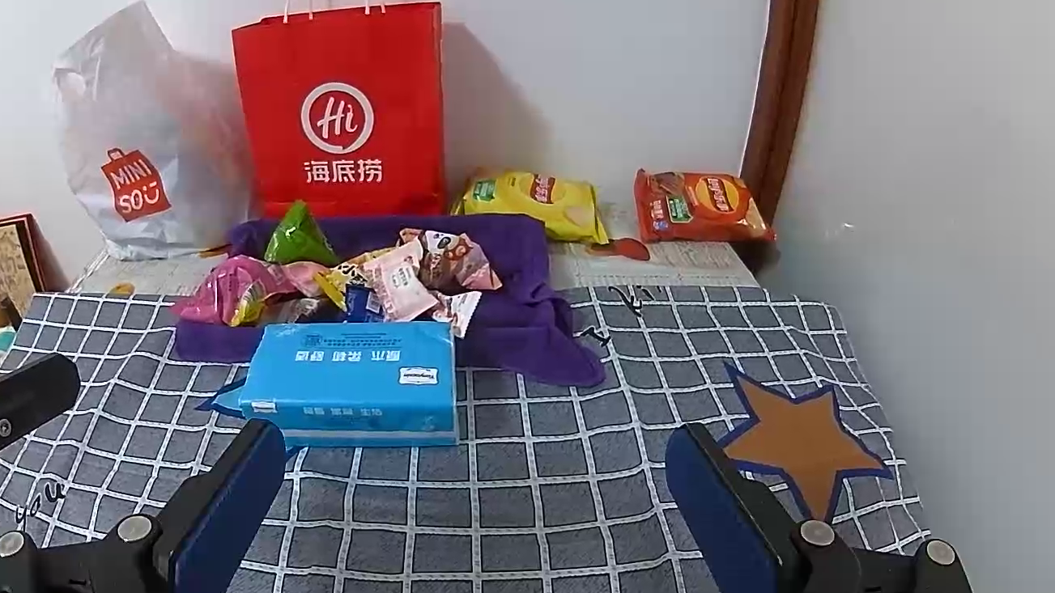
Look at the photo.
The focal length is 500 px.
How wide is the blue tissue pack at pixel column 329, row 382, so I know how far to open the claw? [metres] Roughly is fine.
0.09 metres

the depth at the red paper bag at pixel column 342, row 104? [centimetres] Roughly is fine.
51 centimetres

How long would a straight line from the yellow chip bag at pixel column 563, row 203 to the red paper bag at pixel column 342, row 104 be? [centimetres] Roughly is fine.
29 centimetres

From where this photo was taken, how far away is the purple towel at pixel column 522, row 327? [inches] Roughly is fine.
16 inches

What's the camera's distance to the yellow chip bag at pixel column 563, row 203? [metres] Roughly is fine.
0.61 metres

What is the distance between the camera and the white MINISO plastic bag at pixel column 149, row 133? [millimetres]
458 millimetres

